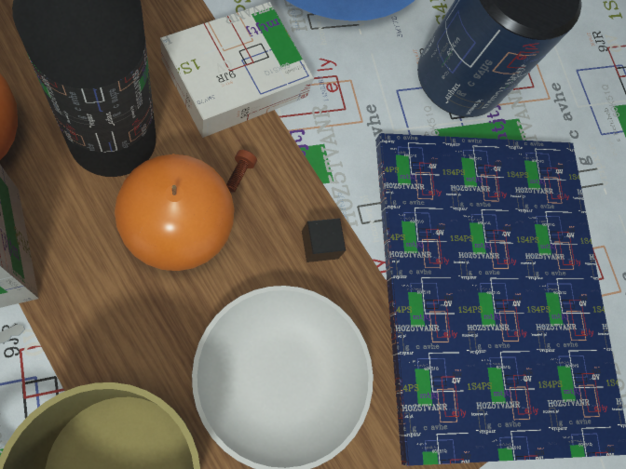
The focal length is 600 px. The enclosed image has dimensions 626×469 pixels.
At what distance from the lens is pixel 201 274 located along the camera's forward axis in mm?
400

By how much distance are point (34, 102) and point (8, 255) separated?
0.142 meters

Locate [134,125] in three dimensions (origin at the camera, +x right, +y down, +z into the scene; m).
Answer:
(-0.107, -0.066, 0.356)

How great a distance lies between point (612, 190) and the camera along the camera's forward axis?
486 millimetres

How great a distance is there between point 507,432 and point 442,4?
344mm

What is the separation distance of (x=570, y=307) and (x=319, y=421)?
0.653ft

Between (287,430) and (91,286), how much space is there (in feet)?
0.511

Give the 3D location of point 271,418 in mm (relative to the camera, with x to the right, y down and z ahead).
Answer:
(-26, 116, 377)

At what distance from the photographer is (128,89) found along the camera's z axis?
0.318 metres

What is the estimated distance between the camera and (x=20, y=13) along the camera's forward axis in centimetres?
26.8

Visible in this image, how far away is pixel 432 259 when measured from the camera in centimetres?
42.4

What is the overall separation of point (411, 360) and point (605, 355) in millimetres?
144

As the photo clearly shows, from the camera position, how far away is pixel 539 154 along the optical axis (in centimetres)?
46.8

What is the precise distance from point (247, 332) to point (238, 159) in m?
0.122

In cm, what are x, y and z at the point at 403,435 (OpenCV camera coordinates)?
(5.8, 12.9, 38.5)

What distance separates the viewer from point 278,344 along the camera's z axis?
392 mm

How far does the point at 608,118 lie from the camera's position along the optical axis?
1.662ft

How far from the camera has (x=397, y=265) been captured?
0.417 m
